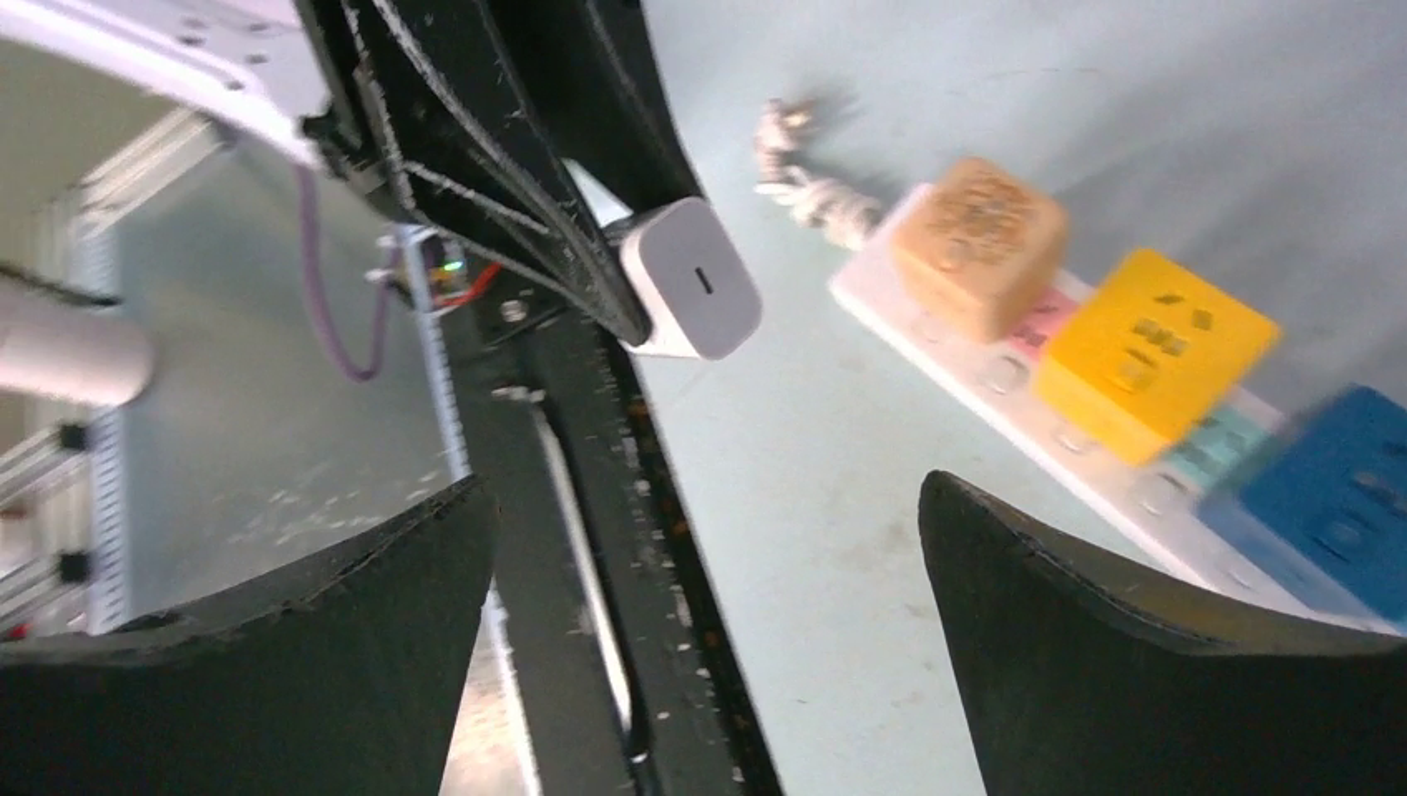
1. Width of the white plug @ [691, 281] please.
Maybe 3.3 centimeters.
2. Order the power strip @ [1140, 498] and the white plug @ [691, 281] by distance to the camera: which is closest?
The white plug is closer to the camera.
